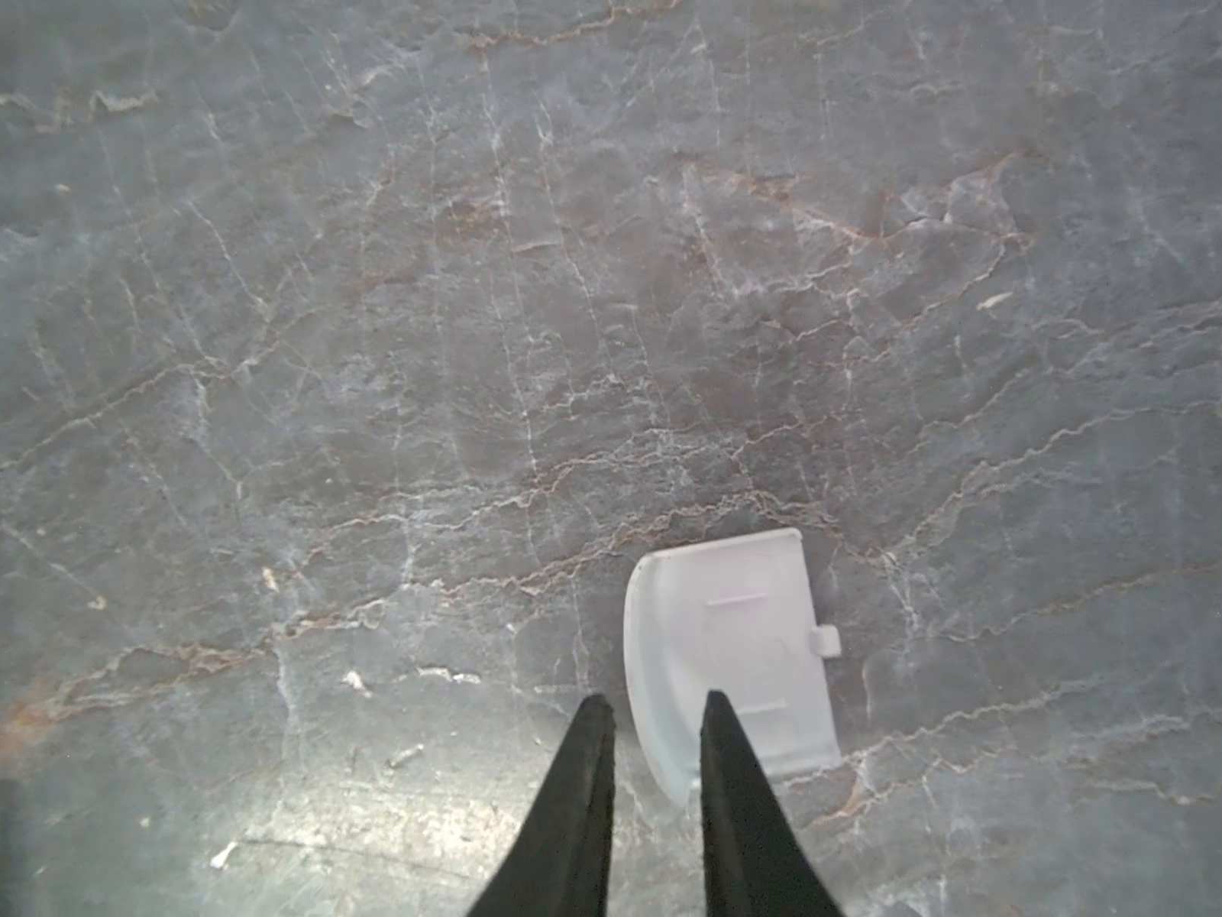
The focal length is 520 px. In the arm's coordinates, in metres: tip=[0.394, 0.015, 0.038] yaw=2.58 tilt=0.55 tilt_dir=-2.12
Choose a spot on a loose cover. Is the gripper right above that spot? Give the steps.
Loose cover: at (738, 636)
Spot straight below the gripper: (653, 686)
Offset right in the picture ≈ 0.020 m
Offset up in the picture ≈ 0.010 m
Picture right, in the arm's axes = (cos(yaw), sin(yaw)) = (cos(2.58), sin(2.58)) = (-0.846, 0.533)
Picture up, in the arm's axes = (-sin(yaw), cos(yaw)) = (-0.533, -0.846)
Move = offset right × picture right + offset up × picture up = 0.020 × (-0.846, 0.533) + 0.010 × (-0.533, -0.846) = (-0.022, 0.002) m
New position = tip + move = (0.394, 0.015) + (-0.022, 0.002) = (0.372, 0.017) m
Distance to move = √((-0.022)² + 0.002²) = 0.022 m
Lined up (within 0.02 m)? 0.022 ≥ 0.02, so no
